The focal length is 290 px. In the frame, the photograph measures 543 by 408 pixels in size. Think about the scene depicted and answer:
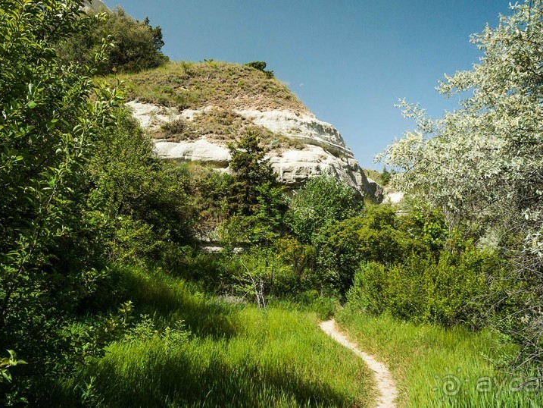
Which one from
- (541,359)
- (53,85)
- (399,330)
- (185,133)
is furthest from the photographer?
(185,133)

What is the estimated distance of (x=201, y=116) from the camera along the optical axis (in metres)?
23.0

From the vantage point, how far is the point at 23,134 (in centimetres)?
176

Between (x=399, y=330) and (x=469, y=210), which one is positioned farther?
(x=469, y=210)

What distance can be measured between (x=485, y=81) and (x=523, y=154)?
4274mm

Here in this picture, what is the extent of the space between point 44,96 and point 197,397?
382cm

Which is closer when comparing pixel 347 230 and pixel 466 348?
pixel 466 348

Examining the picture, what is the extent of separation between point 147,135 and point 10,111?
16351 mm

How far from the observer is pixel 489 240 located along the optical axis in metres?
9.42

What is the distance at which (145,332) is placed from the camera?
5.40 metres

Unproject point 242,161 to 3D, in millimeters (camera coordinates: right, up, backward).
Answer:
(-1550, 2266, -15547)

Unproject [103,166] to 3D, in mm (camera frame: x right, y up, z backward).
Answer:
(-6056, 1352, -10422)

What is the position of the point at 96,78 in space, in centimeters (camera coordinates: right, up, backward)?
(-197, 141, -325)

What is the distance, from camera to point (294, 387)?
4.52 meters

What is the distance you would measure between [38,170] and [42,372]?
1773 millimetres

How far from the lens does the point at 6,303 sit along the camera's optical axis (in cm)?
212

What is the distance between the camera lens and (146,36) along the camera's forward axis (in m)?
30.8

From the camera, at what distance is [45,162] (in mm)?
2326

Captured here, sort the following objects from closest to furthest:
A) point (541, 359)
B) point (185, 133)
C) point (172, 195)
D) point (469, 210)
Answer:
point (541, 359) < point (469, 210) < point (172, 195) < point (185, 133)

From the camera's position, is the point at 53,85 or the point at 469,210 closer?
the point at 53,85

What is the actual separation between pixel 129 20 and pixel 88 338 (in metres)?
37.7

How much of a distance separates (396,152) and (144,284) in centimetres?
987

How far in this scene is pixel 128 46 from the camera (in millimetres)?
29544
